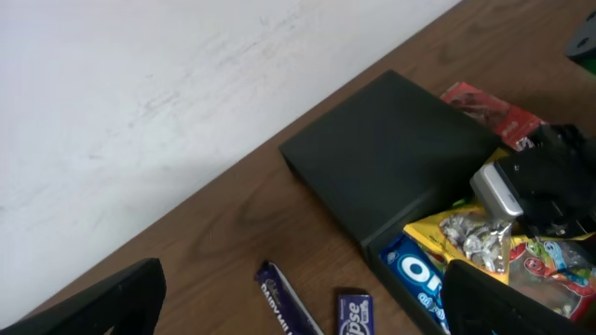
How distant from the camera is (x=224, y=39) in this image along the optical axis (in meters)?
0.425

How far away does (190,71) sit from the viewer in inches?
16.60

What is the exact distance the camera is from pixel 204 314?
39.3cm

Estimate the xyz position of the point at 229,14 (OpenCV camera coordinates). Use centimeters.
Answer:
(-9.7, -20.9, 40.9)

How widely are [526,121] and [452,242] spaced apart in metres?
0.221

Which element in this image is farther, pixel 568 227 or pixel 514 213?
pixel 568 227

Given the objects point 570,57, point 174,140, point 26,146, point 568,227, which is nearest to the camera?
point 570,57

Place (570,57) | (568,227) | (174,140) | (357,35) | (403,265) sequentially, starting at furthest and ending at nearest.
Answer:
(357,35)
(174,140)
(403,265)
(568,227)
(570,57)

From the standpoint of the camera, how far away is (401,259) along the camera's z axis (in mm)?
326

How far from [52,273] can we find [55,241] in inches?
2.70

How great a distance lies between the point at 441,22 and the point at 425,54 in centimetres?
9.7

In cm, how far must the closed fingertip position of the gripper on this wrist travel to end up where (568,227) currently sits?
25.3

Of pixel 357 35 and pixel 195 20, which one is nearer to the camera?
pixel 195 20

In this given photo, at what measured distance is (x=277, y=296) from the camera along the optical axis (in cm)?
35.6

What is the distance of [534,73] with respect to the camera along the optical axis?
0.469 meters

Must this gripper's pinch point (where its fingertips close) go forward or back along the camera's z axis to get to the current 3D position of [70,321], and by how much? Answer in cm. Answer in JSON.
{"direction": "back", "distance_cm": 3.6}

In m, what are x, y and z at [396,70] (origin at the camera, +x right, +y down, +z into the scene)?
(0.174, -0.179, 0.549)

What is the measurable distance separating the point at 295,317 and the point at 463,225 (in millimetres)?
210

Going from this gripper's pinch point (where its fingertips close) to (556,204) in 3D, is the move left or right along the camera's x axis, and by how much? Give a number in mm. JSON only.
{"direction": "right", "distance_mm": 174}

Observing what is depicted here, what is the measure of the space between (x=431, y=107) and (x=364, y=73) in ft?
0.707

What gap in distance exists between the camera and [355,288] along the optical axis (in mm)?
365

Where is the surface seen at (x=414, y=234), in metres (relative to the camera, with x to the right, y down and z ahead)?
(0.125, 0.072, 0.330)

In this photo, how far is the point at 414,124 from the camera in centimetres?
37.6

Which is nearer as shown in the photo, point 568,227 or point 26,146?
point 568,227

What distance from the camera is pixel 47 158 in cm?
38.0

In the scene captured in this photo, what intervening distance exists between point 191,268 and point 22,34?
33.3 cm

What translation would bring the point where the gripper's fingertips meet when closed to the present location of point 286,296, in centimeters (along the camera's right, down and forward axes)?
(-1.6, 11.8, 26.2)
